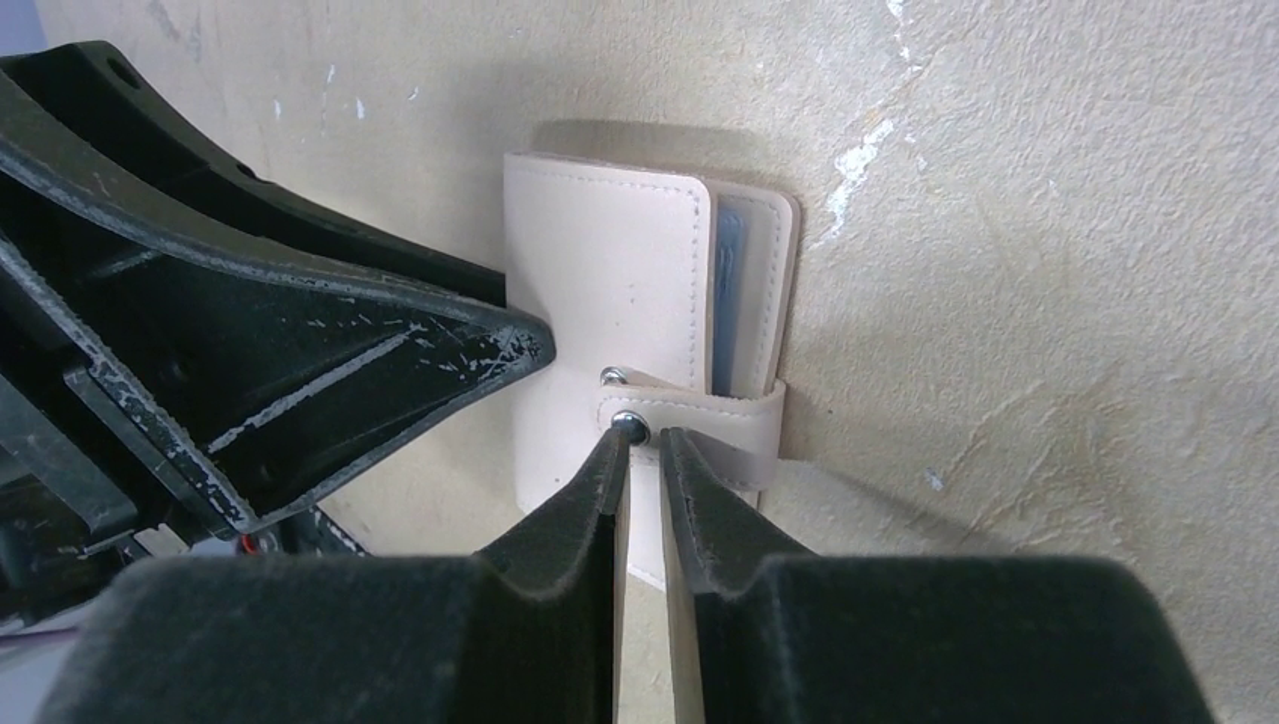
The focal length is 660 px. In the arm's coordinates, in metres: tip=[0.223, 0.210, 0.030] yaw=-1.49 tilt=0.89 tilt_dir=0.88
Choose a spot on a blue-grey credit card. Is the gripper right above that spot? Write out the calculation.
Blue-grey credit card: at (730, 225)
Where the gripper would land: (655, 435)
Error right in the picture ~ 0.012 m
Error up in the picture ~ 0.047 m
Picture right, in the arm's axes = (cos(yaw), sin(yaw)) = (cos(-1.49), sin(-1.49)) = (0.081, -0.997)
Picture up, in the arm's axes = (-sin(yaw), cos(yaw)) = (0.997, 0.081)
Move = error right * picture right + error up * picture up = 0.012 * (0.081, -0.997) + 0.047 * (0.997, 0.081) = (0.048, -0.008) m
Goal = tip + move = (0.223, 0.210) + (0.048, -0.008) = (0.271, 0.202) m
Length of the move = sqrt(0.048**2 + (-0.008)**2) = 0.049 m
Lined up (within 0.02 m)? 0.049 >= 0.02, so no
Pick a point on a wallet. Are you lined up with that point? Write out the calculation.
Wallet: at (650, 252)
Where the gripper would land: (655, 435)
Error right in the picture ~ -0.003 m
Error up in the picture ~ 0.041 m
Picture right, in the arm's axes = (cos(yaw), sin(yaw)) = (cos(-1.49), sin(-1.49)) = (0.081, -0.997)
Picture up, in the arm's axes = (-sin(yaw), cos(yaw)) = (0.997, 0.081)
Move = error right * picture right + error up * picture up = -0.003 * (0.081, -0.997) + 0.041 * (0.997, 0.081) = (0.041, 0.006) m
Goal = tip + move = (0.223, 0.210) + (0.041, 0.006) = (0.264, 0.216) m
Length of the move = sqrt(0.041**2 + 0.006**2) = 0.041 m
Lined up (within 0.02 m)? 0.041 >= 0.02, so no
